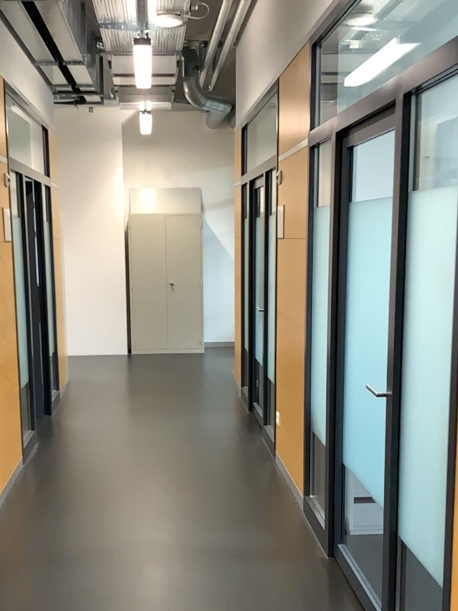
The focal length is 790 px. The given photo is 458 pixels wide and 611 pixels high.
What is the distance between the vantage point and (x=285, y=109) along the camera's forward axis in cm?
489

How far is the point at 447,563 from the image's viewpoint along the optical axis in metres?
2.23

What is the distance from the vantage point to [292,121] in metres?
4.67

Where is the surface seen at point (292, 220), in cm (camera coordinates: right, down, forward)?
(37, -50, 469)

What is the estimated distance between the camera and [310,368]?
4421 mm

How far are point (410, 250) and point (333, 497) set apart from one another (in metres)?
1.83

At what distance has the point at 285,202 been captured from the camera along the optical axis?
4.87 meters

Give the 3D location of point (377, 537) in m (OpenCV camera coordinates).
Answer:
(0.76, 1.20, 4.04)

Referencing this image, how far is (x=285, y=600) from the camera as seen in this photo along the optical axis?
11.3 ft

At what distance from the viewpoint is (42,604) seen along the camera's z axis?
3363 millimetres

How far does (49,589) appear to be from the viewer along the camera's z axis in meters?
3.51

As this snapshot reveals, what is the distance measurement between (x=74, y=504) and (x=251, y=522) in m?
1.09

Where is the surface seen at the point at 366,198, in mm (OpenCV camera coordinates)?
(792, -615, 4660)

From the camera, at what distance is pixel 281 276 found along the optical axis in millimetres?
5004
